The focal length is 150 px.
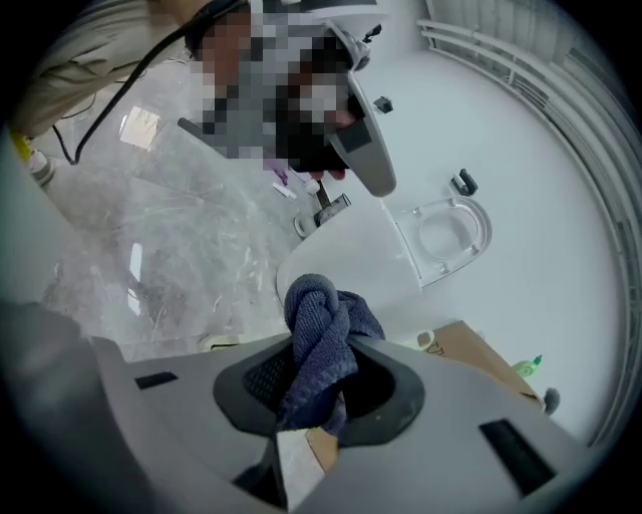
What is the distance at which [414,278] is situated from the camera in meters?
0.29

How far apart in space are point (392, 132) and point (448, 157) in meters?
0.55

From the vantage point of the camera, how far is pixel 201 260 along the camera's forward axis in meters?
0.34

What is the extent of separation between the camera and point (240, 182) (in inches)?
23.45

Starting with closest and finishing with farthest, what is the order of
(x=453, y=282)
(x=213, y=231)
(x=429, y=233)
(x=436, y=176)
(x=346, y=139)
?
(x=346, y=139) < (x=213, y=231) < (x=429, y=233) < (x=453, y=282) < (x=436, y=176)

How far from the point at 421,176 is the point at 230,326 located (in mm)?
1413

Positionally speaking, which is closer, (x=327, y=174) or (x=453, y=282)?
(x=453, y=282)

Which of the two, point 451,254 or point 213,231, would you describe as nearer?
point 213,231

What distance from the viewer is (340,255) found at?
0.37 m

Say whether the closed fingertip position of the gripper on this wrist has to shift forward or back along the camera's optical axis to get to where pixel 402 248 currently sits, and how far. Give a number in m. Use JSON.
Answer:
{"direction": "forward", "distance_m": 0.177}

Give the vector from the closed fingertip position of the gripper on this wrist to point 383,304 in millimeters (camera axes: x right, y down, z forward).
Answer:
(160, 65, 247)

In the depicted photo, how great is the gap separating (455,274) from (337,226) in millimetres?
929

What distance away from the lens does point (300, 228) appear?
32.82 inches

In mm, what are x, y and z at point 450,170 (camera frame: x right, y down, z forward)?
(959, -648, 842)

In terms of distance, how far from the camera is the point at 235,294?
1.293 ft

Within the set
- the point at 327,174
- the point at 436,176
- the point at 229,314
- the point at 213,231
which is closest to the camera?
the point at 229,314

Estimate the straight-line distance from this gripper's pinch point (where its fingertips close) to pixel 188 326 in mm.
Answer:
339

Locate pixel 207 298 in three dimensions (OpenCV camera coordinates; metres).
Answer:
(-0.285, 0.103, 0.321)

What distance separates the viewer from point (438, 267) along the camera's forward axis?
617 millimetres

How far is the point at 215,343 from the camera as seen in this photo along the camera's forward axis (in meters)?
0.25

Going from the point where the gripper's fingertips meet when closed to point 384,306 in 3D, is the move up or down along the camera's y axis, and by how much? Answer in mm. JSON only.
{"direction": "down", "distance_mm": 72}

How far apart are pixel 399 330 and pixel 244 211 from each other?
115.7cm

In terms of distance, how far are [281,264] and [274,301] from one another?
0.15 m

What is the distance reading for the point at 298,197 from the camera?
105.8 cm

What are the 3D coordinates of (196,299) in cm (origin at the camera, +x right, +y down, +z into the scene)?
(-29.9, 10.1, 29.6)

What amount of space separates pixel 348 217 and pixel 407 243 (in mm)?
468

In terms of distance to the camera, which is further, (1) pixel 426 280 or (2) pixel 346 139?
(1) pixel 426 280
